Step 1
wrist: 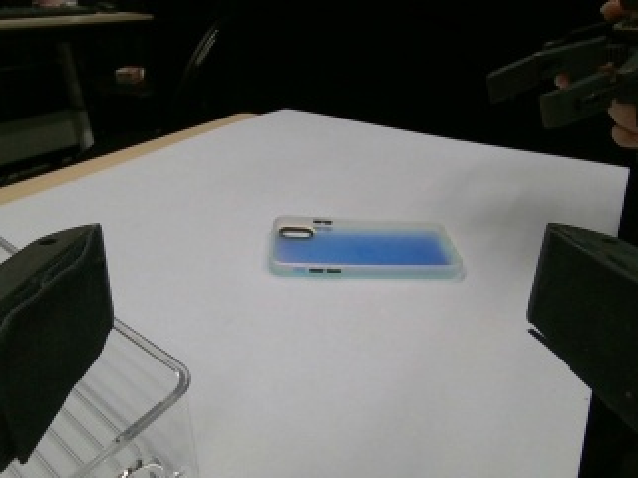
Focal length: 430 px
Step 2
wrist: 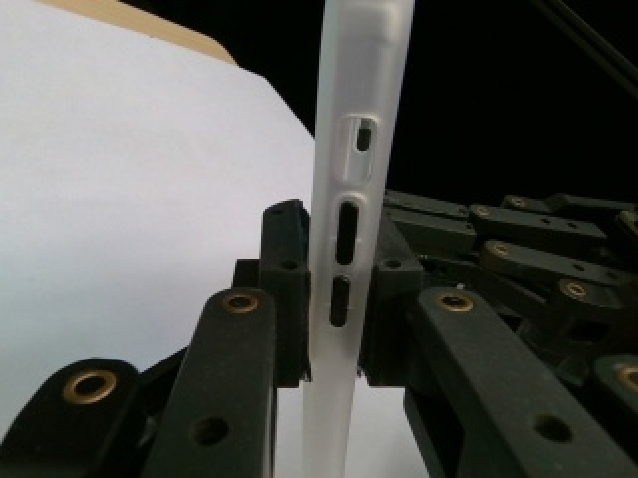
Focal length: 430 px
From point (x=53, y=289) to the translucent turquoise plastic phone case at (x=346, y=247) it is 6.7 in.
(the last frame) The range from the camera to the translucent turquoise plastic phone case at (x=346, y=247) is 3.2 in.
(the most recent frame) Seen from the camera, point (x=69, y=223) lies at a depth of 8.6 in.
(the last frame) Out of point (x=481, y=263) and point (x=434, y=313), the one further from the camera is point (x=481, y=263).
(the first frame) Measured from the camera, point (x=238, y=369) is 9.7 in away.
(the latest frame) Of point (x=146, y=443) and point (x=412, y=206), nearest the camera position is point (x=146, y=443).
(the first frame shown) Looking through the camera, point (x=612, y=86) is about 11.1 in away.
